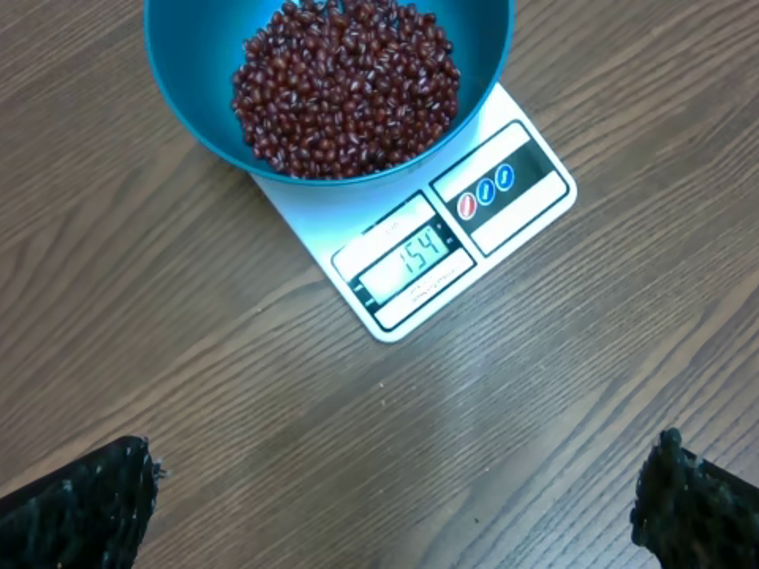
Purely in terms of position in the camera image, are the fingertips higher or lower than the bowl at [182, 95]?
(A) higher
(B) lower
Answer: B
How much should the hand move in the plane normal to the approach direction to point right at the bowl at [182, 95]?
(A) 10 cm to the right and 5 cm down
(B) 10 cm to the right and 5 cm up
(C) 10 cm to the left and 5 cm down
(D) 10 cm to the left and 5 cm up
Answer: D
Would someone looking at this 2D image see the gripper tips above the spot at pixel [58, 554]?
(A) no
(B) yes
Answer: B
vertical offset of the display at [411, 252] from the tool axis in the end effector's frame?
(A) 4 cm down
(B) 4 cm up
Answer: A
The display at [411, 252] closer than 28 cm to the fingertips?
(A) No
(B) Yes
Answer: B
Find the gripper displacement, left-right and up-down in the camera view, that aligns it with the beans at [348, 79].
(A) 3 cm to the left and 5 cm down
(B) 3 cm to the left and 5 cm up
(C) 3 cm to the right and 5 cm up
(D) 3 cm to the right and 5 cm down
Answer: B
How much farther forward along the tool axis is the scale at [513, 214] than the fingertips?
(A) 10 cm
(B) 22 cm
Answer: B
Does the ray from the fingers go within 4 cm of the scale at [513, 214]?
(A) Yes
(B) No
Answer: B
